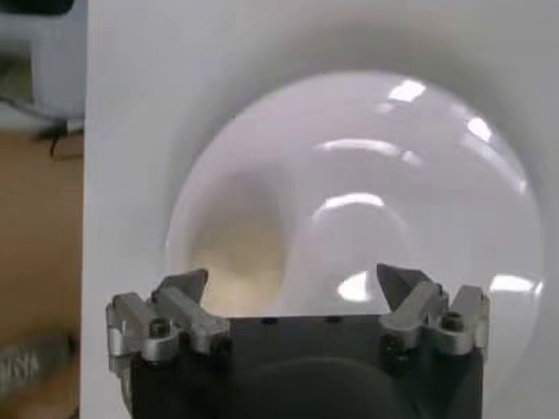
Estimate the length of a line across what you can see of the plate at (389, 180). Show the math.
Physical size ≈ 29.6 cm
Opposite edges: (190, 174), (540, 233)
Size in the image = √((540 − 190)² + (233 − 174)²) = 355 px
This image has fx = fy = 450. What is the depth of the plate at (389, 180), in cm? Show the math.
Depth = focal length × physical size / size in the image = 450 × 29.6 / 355 = 37.5 cm
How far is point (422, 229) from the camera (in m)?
0.390
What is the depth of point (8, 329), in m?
1.178
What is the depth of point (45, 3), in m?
0.828
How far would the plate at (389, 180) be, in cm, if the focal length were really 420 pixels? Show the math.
Depth = focal length × physical size / size in the image = 420 × 29.6 / 355 = 35.0 cm
